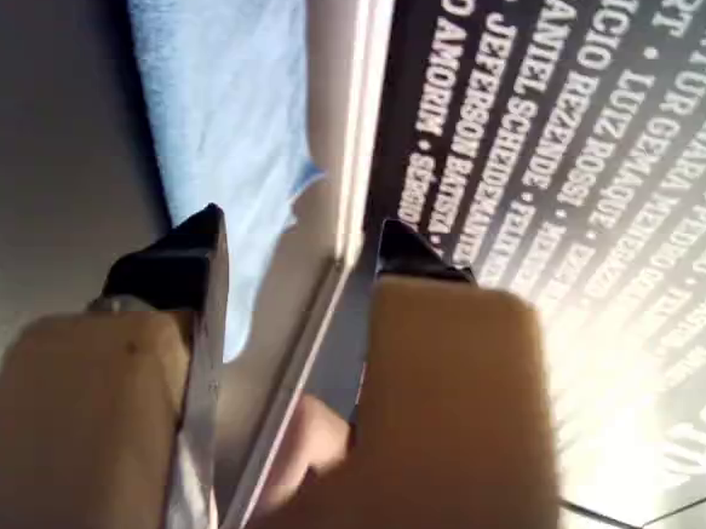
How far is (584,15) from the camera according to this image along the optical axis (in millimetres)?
551

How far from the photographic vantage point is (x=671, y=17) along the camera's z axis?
20.84 inches

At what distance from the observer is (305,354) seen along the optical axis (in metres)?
0.781

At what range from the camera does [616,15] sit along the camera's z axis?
54.2 cm

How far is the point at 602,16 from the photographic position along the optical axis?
547 millimetres

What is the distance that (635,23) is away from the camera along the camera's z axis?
0.543 m
